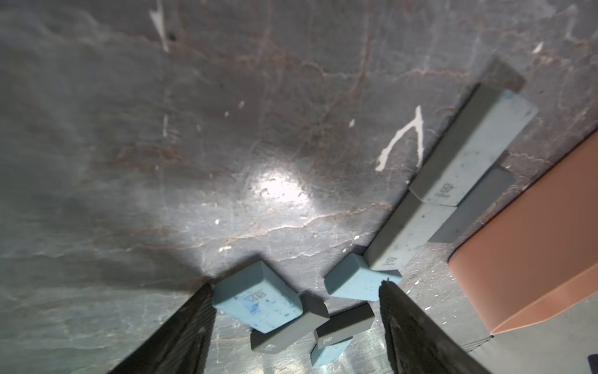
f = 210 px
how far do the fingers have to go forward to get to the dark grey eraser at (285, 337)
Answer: around 10 millimeters
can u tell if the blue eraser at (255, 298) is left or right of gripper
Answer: left
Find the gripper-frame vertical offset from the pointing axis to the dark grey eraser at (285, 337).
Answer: down 49 millimeters
